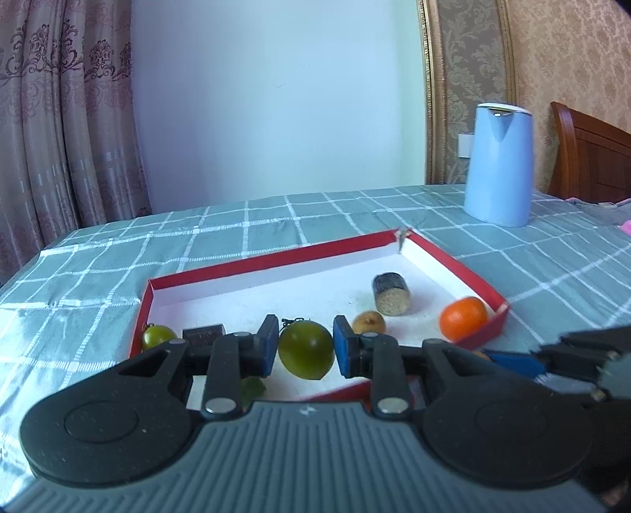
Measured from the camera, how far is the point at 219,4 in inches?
33.70

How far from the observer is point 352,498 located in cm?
3.6

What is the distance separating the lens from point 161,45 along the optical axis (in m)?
0.931

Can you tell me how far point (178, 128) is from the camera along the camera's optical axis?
1101 millimetres

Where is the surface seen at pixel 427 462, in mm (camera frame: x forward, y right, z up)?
(42, 23, -41)

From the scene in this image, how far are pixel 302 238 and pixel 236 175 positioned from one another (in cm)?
83.8

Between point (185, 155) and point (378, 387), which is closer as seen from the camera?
point (378, 387)

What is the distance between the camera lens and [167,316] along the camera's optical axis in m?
0.282

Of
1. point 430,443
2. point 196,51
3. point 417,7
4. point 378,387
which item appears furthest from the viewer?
point 196,51

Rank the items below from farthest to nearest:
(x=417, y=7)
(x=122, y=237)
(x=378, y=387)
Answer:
(x=417, y=7), (x=122, y=237), (x=378, y=387)

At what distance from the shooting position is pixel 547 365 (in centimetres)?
12.7

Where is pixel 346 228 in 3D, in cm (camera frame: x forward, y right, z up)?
(48.2, 6.4, 3.5)

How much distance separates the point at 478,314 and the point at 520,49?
1279 millimetres

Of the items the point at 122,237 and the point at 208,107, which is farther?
the point at 208,107

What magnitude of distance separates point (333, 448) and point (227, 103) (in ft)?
4.031

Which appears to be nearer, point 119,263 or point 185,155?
point 119,263

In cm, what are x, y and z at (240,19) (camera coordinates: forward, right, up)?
(89.0, -26.9, 92.3)

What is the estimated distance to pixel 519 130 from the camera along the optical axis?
15.77 inches

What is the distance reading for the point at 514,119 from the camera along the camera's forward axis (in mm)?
395

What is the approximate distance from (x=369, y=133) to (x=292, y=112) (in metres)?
0.312

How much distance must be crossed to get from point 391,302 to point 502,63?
1.145 m

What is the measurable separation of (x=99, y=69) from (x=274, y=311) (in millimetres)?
1247

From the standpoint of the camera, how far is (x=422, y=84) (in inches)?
35.19
